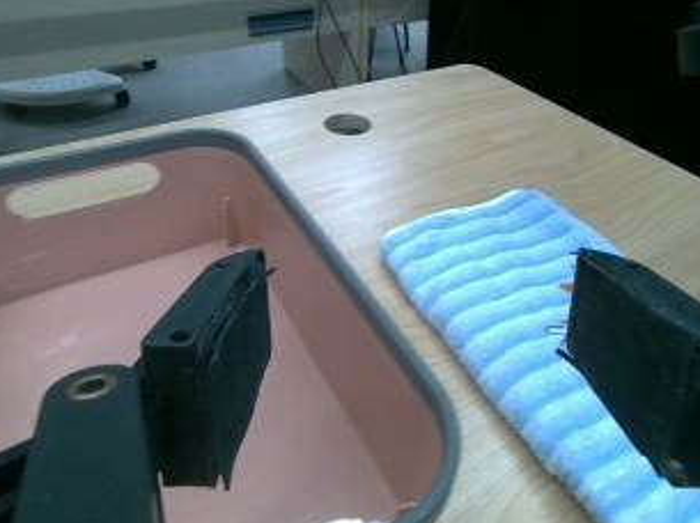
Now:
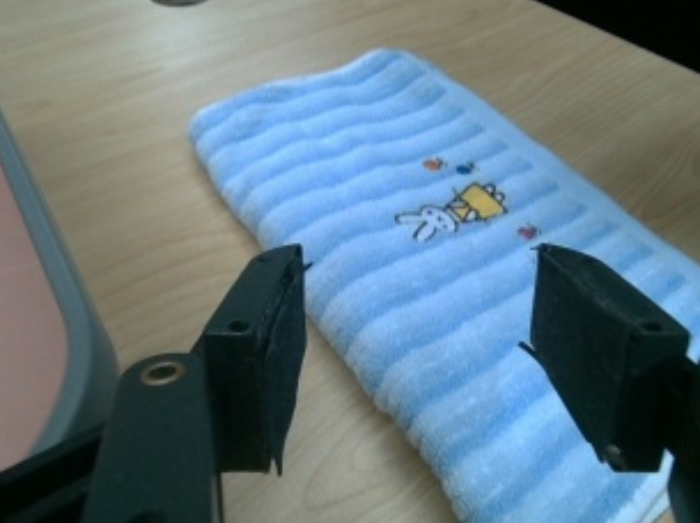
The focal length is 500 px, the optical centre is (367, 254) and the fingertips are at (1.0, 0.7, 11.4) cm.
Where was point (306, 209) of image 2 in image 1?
[482, 317]
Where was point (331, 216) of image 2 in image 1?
[501, 324]
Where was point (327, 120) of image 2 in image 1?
[483, 245]
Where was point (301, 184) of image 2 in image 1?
[475, 297]
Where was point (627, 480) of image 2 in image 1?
out of view
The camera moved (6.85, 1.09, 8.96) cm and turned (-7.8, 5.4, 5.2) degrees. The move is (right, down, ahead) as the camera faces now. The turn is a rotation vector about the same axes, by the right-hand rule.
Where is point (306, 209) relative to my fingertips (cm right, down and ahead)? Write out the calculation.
Match in image 1: (482, 317)
Lens distortion: small
Corrected for the turn = (482, 317) rotated by (7.8, -5.4, -5.2) degrees = (435, 240)
Parallax in x = 435 - 306 = 129 px
Pixels from centre = 435 - 367 = 68 px
Depth = (focal length * move right - pixels from centre * move ahead) / parallax = (500 * 6.85 - 68 * 8.96) / 129 = (3425 - 609.28) / 129 = 2815.72 / 129 = 21.8 cm
Right of the camera = (x - centre x) * depth / focal length = (306 - 367) * 21.8 / 500 = -2.7 cm
Down from the camera = (y - centre y) * depth / focal length = (209 - 254) * 21.8 / 500 = -2.0 cm
From the fingertips = (right, down, depth) - fingertips = (-2.7, -2.0, 21.8) - (1.0, 0.7, 11.4) = (-3.7, -2.7, 10.4) cm
Is that point where the fingertips would close? no
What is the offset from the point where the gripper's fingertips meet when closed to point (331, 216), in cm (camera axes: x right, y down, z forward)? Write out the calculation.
Match in image 1: (501, 324)
Lens distortion: small
Corrected for the turn = (501, 324) rotated by (7.8, -5.4, -5.2) degrees = (453, 245)
Parallax in x = 453 - 331 = 122 px
Pixels from centre = 453 - 367 = 86 px
Depth = (focal length * move right - pixels from centre * move ahead) / parallax = (500 * 6.85 - 86 * 8.96) / 122 = (3425 - 770.56) / 122 = 2654.44 / 122 = 21.8 cm
Right of the camera = (x - centre x) * depth / focal length = (331 - 367) * 21.8 / 500 = -1.6 cm
Down from the camera = (y - centre y) * depth / focal length = (216 - 254) * 21.8 / 500 = -1.7 cm
From the fingertips = (right, down, depth) - fingertips = (-1.6, -1.7, 21.8) - (1.0, 0.7, 11.4) = (-2.6, -2.4, 10.4) cm
Is that point where the fingertips would close? no
